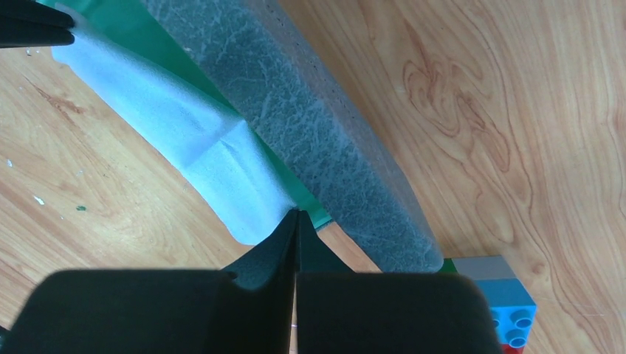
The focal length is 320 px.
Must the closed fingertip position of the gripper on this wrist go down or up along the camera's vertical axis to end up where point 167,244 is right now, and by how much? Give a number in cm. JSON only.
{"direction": "down", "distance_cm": 2.6}

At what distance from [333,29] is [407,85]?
1.73 inches

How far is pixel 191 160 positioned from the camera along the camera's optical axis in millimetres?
159

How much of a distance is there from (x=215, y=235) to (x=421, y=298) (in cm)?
18.6

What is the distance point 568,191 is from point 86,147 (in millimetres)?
270

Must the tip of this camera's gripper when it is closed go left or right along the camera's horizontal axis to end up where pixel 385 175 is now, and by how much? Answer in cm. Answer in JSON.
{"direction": "right", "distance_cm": 2.9}

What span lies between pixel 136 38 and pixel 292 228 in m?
0.113

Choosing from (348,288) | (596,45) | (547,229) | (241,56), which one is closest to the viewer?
(348,288)

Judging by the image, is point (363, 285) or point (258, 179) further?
point (258, 179)

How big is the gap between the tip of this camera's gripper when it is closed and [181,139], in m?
0.068

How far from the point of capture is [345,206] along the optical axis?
86 mm

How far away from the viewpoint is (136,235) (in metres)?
0.204

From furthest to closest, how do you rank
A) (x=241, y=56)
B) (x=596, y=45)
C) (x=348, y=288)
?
1. (x=596, y=45)
2. (x=241, y=56)
3. (x=348, y=288)

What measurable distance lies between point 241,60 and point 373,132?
0.317 feet

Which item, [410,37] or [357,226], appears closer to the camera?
[357,226]

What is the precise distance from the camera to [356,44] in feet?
0.473

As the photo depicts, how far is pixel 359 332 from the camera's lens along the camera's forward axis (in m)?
0.030

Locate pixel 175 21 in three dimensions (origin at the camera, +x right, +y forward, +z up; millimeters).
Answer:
(-28, 66, 33)

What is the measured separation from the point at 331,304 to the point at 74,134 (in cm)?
19.5

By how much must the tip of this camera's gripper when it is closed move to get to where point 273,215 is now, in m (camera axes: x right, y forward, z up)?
(-0.013, 0.015, -0.001)

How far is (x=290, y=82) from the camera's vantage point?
7.2cm

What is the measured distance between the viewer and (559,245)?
193 mm

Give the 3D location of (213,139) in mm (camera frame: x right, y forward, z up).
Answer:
(-46, 153, 17)

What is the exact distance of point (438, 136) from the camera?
0.164 metres

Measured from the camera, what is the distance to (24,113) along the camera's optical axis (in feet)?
0.550

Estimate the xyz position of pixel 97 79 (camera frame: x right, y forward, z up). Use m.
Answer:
(-0.095, 0.140, 0.043)
